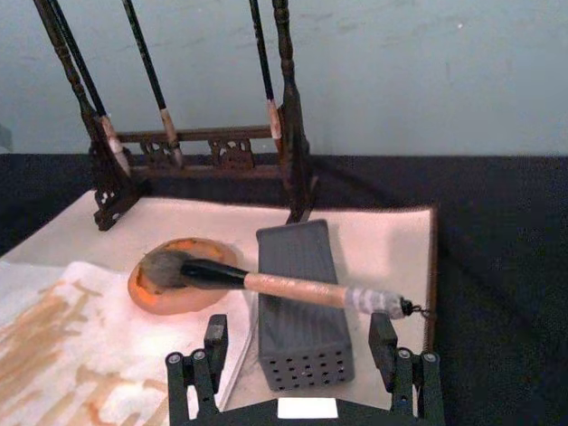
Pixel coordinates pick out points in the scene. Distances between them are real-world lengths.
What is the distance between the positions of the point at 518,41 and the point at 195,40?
394 millimetres

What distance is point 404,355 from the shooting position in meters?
0.138

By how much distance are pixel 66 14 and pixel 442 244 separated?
61.7 centimetres

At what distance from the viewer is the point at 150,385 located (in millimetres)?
258

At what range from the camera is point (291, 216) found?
0.363m

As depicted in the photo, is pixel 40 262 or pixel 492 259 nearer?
pixel 492 259

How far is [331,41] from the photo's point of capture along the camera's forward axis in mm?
435

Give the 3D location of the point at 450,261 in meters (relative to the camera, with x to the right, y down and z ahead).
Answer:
(0.145, 0.042, 0.308)

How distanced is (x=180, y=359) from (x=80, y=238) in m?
0.376

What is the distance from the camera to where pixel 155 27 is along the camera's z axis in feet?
1.645

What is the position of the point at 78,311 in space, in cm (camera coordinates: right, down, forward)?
(-19.3, 9.3, 33.1)

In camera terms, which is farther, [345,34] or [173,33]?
[173,33]

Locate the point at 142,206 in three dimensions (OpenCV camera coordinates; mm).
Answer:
(-192, -9, 482)

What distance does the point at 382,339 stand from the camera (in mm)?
145

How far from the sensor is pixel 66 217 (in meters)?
0.494

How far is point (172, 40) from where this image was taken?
0.505 metres

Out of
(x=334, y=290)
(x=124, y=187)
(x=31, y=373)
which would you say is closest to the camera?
(x=334, y=290)

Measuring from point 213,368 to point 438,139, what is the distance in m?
0.422

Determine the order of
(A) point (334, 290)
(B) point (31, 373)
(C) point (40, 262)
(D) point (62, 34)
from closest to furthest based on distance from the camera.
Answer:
(A) point (334, 290) → (B) point (31, 373) → (D) point (62, 34) → (C) point (40, 262)

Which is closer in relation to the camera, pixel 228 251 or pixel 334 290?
pixel 334 290

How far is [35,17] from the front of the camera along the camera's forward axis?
0.558 meters

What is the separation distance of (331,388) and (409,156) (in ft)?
1.086

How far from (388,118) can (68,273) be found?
41.8 cm
